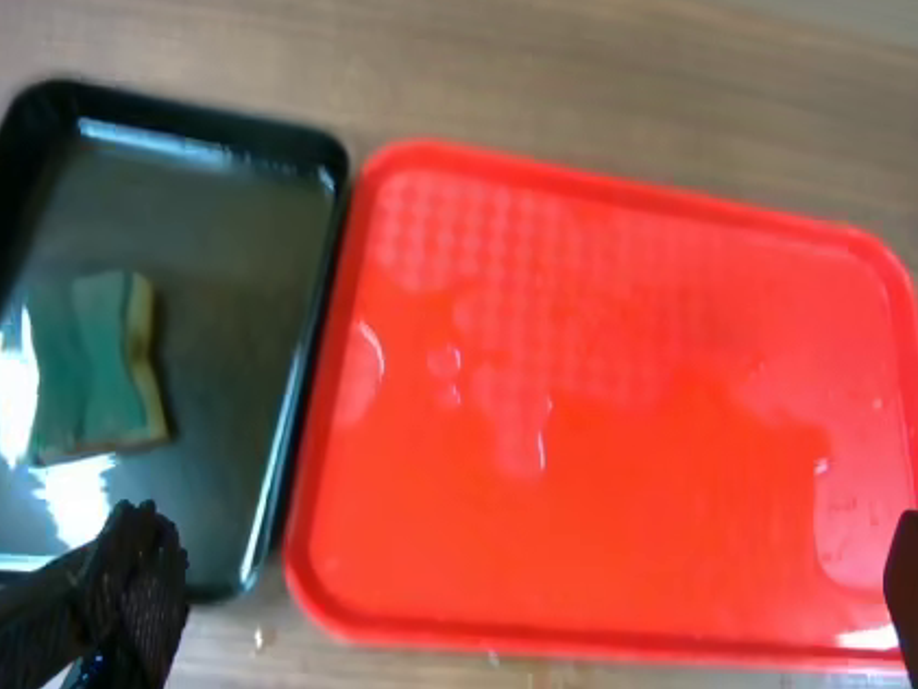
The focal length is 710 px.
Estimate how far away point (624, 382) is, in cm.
45.0
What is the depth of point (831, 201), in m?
0.553
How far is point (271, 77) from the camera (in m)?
0.475
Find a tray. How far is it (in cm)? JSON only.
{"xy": [188, 192], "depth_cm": 42.6}
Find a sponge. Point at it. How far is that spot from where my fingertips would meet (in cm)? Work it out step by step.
Where the fingertips would meet: at (528, 551), depth: about 9.5 cm
Sponge: at (101, 415), depth: about 35.2 cm
Ahead = object depth - fingertip depth = 35.2 - 9.5 = 25.7 cm
Right of the fingertips: about -21.6 cm
Down from the fingertips: about 2.4 cm
Straight-line distance = sqrt(ahead^2 + right^2 + down^2) = sqrt(25.7^2 + (-21.6)^2 + 2.4^2) = 33.7 cm
